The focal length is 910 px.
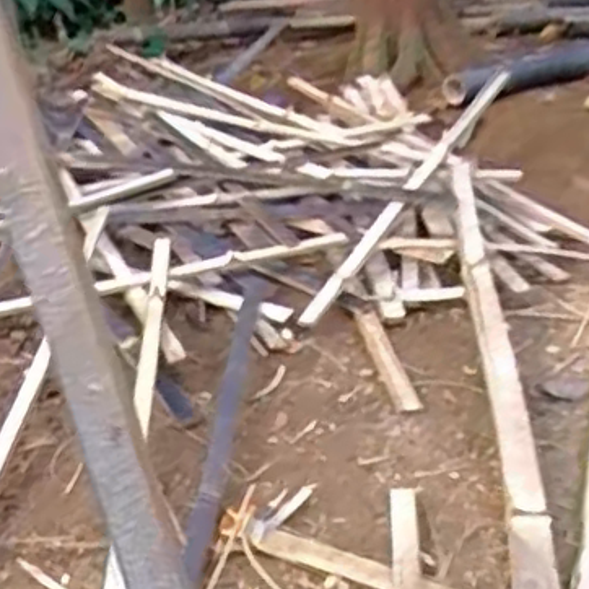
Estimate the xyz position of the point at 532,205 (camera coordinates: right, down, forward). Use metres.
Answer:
(0.413, -0.155, 1.633)

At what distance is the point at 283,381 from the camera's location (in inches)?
47.24

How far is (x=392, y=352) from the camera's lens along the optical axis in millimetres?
1274

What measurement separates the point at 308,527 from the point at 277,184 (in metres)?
0.764

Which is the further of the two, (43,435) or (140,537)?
(43,435)

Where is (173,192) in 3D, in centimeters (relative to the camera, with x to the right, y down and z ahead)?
(-22.2, -18.6, 165.1)

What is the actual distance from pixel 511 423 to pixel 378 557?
25.9 cm

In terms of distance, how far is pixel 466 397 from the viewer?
1.189 meters

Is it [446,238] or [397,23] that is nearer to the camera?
[446,238]

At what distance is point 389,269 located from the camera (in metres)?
1.452

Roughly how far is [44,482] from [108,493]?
715 millimetres

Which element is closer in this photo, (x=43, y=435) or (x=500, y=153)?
(x=43, y=435)

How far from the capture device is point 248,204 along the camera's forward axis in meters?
1.554

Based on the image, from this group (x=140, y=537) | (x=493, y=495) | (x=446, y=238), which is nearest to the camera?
(x=140, y=537)

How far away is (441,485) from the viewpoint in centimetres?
104.0

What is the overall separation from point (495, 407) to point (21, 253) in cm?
87.0

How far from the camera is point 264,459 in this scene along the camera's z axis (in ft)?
3.505

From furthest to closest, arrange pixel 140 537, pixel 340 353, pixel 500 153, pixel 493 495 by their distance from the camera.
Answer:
1. pixel 500 153
2. pixel 340 353
3. pixel 493 495
4. pixel 140 537

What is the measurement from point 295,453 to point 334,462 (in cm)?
4.7

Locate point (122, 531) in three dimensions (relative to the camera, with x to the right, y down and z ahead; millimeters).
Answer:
(-65, 89, 338)

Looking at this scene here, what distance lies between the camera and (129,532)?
1.110ft

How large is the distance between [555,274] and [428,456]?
51.0 centimetres

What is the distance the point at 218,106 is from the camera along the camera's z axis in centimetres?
200.4
